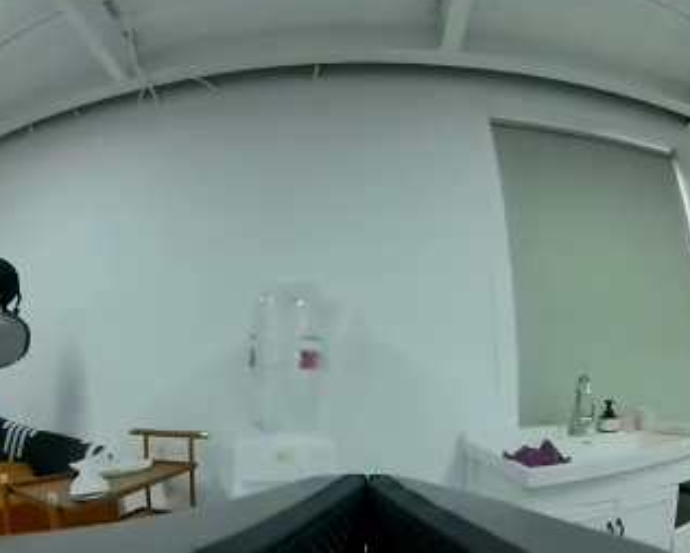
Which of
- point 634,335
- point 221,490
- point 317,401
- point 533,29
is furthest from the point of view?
point 533,29

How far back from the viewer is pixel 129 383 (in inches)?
55.60

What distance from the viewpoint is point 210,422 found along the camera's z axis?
1319 millimetres

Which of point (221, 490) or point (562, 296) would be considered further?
point (562, 296)

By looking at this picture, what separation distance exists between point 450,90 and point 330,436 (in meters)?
1.946

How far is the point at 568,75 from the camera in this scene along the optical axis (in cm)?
160.7

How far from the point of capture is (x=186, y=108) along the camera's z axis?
76.05 inches

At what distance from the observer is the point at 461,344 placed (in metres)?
1.329

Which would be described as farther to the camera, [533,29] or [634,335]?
[533,29]

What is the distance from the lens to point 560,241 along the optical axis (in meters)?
1.554

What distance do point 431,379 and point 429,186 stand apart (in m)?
0.914

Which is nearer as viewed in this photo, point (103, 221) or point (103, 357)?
point (103, 357)

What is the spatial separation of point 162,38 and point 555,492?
2928mm

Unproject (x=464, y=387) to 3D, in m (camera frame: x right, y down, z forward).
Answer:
(0.493, 0.456, 1.268)

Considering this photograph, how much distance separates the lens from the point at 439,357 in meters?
1.318

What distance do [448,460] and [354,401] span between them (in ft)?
1.505

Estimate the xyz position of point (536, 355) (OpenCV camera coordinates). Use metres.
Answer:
(0.889, 0.351, 1.370)

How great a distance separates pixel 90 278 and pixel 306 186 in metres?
1.294

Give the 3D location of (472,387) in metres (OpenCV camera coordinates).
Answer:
(0.531, 0.457, 1.265)

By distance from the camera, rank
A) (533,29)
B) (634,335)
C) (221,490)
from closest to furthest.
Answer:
(221,490) → (634,335) → (533,29)

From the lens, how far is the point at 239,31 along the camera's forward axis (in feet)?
5.812

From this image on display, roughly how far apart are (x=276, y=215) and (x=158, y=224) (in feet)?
2.175

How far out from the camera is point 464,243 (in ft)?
4.848
